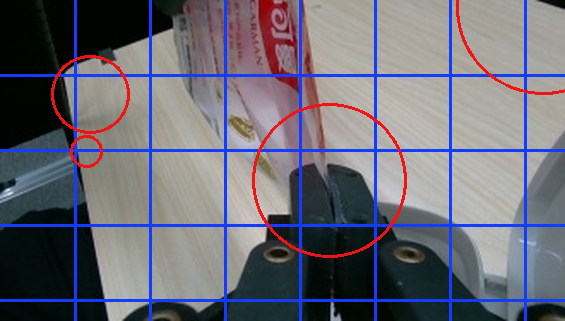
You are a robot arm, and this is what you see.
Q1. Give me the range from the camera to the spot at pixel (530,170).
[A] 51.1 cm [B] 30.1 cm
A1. [B]

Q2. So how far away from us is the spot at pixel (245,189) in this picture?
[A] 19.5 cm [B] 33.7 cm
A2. [B]

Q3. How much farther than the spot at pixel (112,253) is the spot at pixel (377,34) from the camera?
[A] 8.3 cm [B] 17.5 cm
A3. [B]

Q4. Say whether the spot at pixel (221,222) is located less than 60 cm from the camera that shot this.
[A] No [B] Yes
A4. [B]

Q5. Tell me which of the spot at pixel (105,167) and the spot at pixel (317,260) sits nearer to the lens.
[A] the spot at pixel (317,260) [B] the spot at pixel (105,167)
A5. [A]

